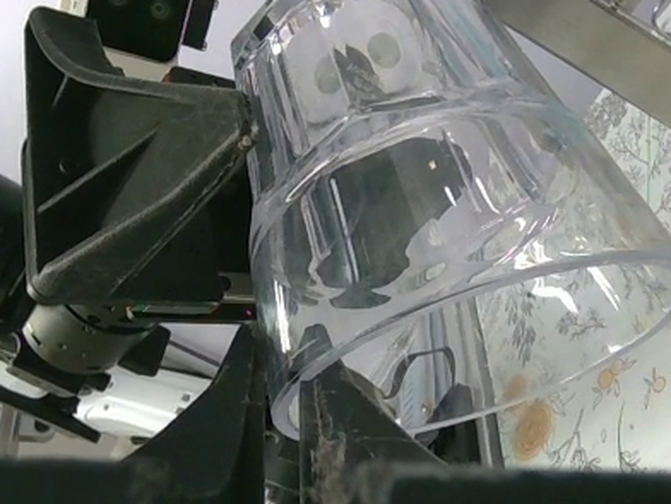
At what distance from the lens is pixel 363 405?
3.83 inches

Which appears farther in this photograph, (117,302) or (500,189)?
(117,302)

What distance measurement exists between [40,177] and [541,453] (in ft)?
1.097

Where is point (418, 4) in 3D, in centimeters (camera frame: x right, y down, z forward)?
(1.8, -5.5, 15.0)

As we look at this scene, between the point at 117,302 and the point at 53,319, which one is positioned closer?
the point at 117,302

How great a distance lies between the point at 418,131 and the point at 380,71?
2.0 centimetres

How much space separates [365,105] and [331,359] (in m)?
0.052

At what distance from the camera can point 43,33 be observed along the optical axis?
19.8 cm

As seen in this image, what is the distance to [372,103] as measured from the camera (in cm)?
13.4

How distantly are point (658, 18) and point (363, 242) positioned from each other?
505 mm

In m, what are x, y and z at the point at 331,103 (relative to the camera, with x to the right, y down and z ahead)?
(-0.001, -0.030, 0.138)

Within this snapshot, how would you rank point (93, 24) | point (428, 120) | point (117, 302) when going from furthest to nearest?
1. point (93, 24)
2. point (117, 302)
3. point (428, 120)

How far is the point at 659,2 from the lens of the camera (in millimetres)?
536

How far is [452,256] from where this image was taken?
4.45 inches

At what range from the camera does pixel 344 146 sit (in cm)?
13.0

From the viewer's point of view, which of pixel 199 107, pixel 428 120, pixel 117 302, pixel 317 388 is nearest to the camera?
pixel 317 388

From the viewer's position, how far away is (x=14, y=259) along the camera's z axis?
0.260 metres

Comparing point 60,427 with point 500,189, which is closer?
point 500,189

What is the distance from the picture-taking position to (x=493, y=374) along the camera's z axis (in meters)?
0.164

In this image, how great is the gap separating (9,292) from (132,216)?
0.141m

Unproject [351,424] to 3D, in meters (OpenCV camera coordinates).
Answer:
(0.002, 0.023, 0.090)

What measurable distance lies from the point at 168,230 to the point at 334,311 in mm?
61

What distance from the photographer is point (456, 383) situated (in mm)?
163
